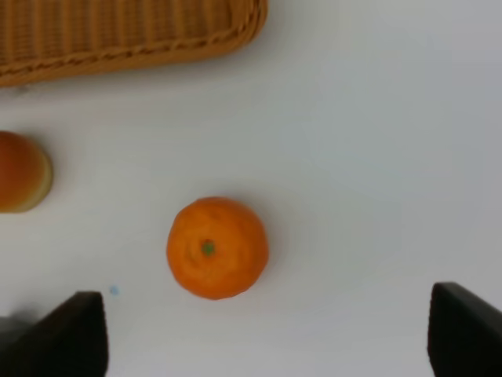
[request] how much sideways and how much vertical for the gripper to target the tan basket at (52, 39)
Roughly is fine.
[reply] 166 millimetres left / 40 millimetres up
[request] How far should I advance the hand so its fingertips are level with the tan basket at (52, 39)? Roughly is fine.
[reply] 313 millimetres
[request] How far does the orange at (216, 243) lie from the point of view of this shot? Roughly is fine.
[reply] 312 millimetres
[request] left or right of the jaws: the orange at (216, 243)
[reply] Left
